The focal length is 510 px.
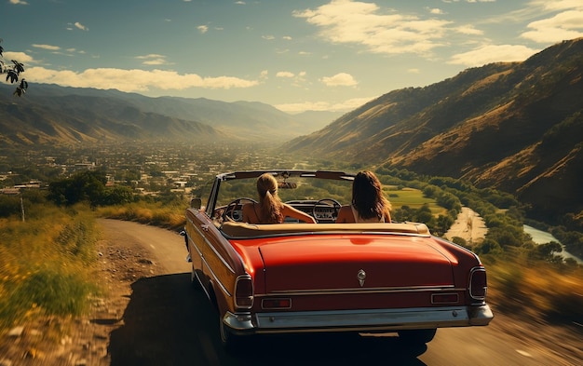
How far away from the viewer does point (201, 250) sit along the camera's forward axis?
5570 millimetres

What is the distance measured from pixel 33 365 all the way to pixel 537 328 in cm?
498

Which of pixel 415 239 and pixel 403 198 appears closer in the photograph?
pixel 415 239

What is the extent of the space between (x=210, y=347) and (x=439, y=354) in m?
2.05

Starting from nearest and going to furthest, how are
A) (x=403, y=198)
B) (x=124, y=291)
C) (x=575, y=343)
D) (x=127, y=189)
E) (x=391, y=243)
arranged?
(x=391, y=243) → (x=575, y=343) → (x=124, y=291) → (x=127, y=189) → (x=403, y=198)

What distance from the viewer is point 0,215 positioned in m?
43.4

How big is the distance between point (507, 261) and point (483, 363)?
4.75 meters

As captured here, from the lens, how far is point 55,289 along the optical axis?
6.24m

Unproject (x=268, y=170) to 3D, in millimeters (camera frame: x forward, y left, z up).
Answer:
(6180, 274, 145)

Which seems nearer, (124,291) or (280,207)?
(280,207)

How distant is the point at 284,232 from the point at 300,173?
210 cm

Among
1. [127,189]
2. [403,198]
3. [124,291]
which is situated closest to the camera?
[124,291]

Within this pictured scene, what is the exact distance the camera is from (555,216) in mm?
62375

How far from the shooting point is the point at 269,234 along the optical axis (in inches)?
165

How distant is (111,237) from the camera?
1254cm

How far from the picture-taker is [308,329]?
3.52m

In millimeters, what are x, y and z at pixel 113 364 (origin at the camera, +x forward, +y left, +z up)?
(4297, 1488, -1516)

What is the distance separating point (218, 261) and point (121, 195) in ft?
132

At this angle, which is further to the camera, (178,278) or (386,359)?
(178,278)

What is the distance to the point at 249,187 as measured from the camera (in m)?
10.2

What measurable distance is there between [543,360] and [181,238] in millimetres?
9416

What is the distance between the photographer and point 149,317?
229 inches

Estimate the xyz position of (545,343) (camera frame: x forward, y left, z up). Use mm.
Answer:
(5051, -2490, -1571)
